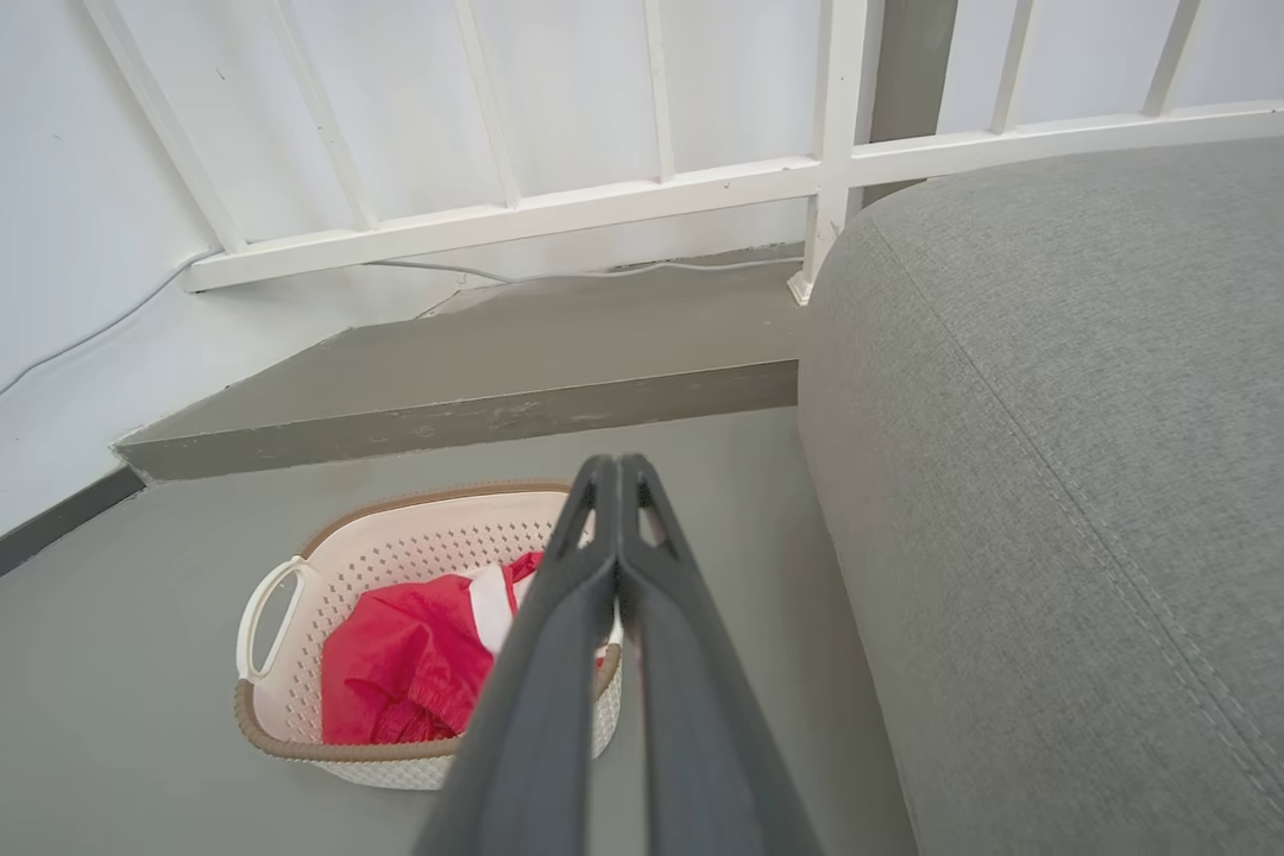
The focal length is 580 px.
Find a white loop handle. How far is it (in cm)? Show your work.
Pixel: (296, 566)
Opposite edges: (239, 674), (298, 556)
Size in the image = √((298 - 239)² + (674 - 556)²) = 132 px
True size ≈ 10.2 cm
Distance from the camera = focal length × true size / size in the image = 580 × 10.2 / 132 = 44.8 cm
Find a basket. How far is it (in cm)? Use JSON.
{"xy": [423, 536], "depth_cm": 55.7}
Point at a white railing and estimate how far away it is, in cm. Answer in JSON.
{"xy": [847, 164], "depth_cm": 70.1}
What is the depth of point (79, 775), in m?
0.522
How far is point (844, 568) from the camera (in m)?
0.436
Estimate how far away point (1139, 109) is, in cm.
71.3
